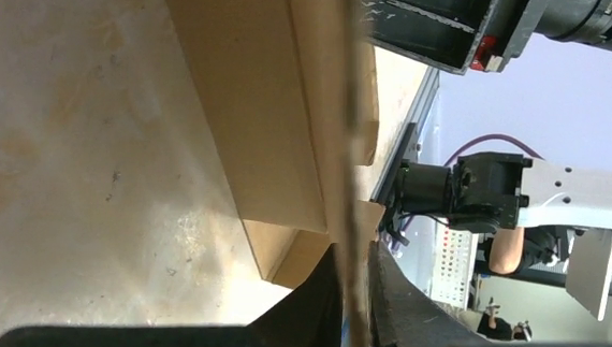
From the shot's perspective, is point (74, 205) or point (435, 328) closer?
point (435, 328)

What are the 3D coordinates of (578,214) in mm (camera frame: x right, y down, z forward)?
(284, 42, 453)

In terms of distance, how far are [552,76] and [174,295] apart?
712 mm

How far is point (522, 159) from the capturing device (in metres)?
0.49

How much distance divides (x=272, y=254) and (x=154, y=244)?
0.346 ft

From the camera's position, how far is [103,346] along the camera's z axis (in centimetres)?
3.4

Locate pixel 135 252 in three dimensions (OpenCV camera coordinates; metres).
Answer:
(-0.064, 0.030, 0.182)

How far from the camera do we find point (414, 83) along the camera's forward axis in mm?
631

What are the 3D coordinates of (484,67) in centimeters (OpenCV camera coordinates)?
(9.5, -5.7, 24.0)

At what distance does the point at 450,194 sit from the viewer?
523mm

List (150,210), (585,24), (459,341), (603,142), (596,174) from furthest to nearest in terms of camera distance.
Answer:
(603,142)
(596,174)
(585,24)
(150,210)
(459,341)

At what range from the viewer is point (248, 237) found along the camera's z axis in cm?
25.8

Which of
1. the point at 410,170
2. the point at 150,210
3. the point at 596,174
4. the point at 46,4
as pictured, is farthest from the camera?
the point at 410,170

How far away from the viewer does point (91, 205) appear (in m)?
0.16

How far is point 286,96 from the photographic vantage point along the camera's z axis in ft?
0.61

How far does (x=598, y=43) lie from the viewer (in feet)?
0.82

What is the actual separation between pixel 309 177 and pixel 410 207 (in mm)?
363

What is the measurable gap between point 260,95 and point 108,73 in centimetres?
5.6

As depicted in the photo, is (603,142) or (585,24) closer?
(585,24)

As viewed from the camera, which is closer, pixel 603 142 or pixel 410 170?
pixel 410 170

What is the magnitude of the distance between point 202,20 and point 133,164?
0.06m

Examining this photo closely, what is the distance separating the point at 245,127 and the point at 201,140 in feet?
0.07

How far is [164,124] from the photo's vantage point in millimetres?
189
